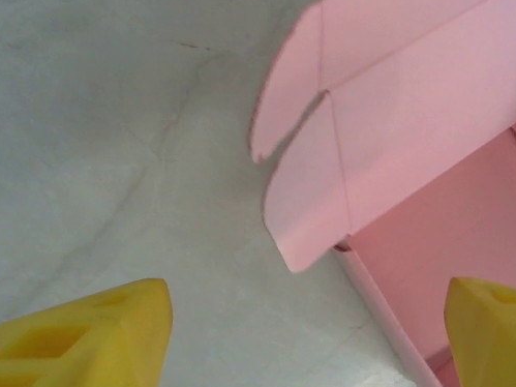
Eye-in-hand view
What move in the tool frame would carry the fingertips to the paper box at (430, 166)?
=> 6.3 centimeters to the right; 2.5 centimeters down; 11.1 centimeters forward.
